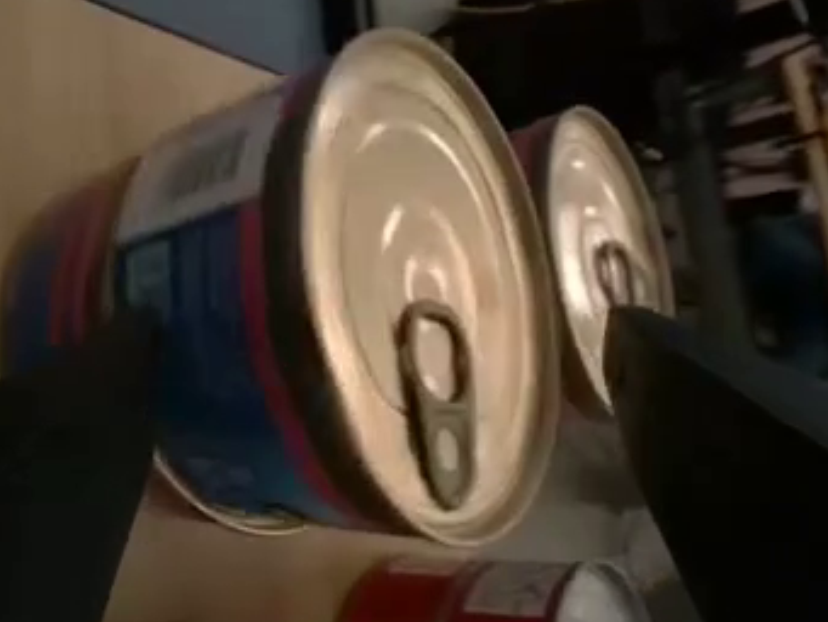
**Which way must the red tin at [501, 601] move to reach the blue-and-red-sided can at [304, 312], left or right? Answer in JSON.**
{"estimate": "left"}

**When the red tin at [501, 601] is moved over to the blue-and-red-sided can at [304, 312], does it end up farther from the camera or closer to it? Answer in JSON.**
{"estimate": "closer"}

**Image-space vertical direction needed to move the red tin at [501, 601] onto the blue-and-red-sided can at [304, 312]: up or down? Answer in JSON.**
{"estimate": "up"}

